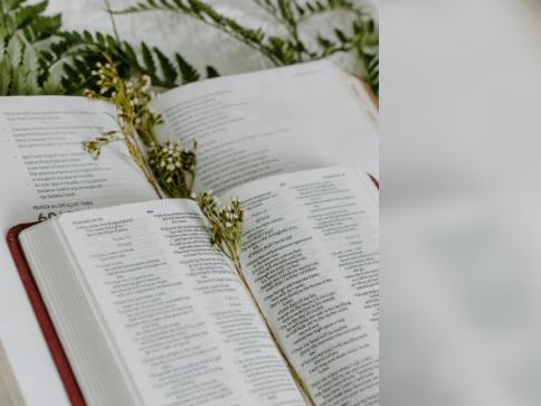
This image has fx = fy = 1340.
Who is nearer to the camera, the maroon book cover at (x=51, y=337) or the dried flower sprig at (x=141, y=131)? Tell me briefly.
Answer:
It's the maroon book cover.
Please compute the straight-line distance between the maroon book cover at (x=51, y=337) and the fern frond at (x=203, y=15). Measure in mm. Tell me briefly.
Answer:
The distance is about 434 mm.
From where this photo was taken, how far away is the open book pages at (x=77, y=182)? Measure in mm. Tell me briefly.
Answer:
About 1055 mm from the camera.
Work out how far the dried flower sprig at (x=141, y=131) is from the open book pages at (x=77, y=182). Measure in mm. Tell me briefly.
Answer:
I'd say 90 mm.
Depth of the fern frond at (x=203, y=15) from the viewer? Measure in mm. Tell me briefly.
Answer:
Depth: 1280 mm.
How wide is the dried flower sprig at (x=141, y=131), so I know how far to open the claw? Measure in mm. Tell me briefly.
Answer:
Just about 63 mm.
